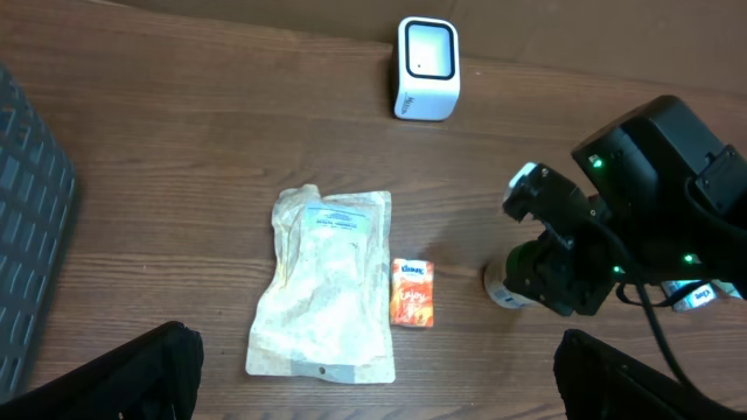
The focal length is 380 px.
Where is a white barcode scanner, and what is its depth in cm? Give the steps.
Position in the image: (426, 50)
Opposite edges: (393, 68), (459, 68)
Size in pixels = 459 − 393 = 66 px
Real size ≈ 9.3 cm
Depth = focal length × real size ÷ size in pixels = 380 × 9.3 ÷ 66 = 53.5 cm
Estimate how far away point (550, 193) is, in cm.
33.0
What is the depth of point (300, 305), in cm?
40.8
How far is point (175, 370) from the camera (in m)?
0.089
